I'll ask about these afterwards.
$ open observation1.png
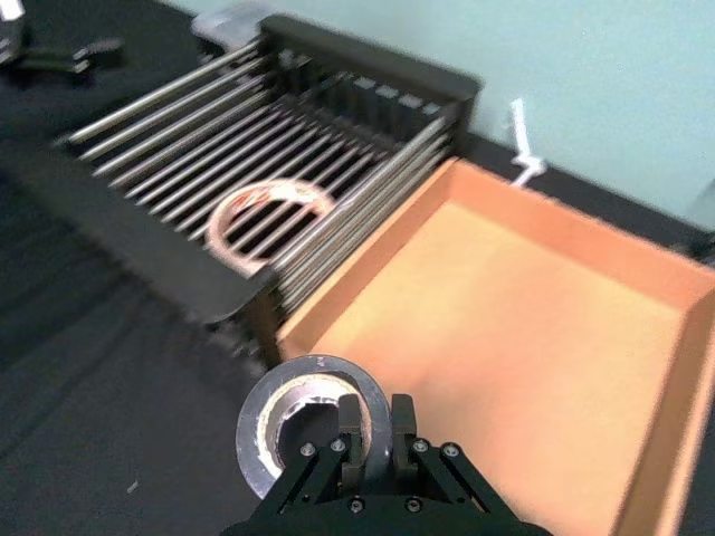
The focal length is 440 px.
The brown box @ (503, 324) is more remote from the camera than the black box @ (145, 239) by 6.7 centimetres.
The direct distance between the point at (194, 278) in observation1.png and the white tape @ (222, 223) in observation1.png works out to 12.5 centimetres.
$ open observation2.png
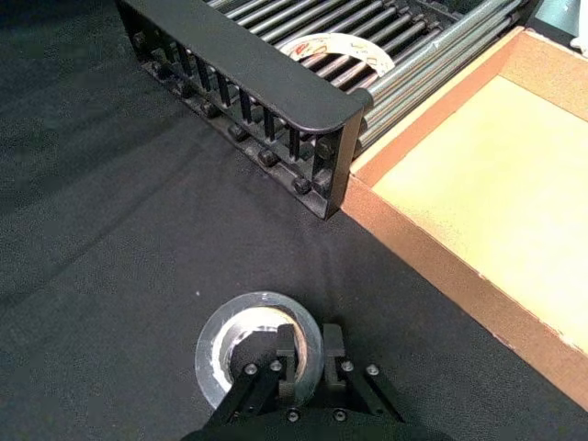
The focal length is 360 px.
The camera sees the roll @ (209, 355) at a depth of 17.4 centimetres.
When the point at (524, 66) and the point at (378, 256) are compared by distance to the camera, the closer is the point at (378, 256).
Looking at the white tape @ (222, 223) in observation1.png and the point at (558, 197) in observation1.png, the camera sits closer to the white tape @ (222, 223) in observation1.png.
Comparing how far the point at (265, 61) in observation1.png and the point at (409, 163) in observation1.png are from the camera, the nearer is the point at (409, 163) in observation1.png.
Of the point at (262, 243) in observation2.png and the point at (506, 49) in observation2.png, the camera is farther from the point at (506, 49) in observation2.png.
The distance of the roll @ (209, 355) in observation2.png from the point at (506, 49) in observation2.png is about 29.5 centimetres.
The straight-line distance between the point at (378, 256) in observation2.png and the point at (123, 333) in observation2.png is 14.9 centimetres.
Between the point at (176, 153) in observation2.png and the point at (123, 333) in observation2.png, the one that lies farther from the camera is the point at (176, 153) in observation2.png.
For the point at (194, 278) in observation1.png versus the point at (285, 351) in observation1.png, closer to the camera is the point at (194, 278) in observation1.png.
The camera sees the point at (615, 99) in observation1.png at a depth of 34.2 centimetres.
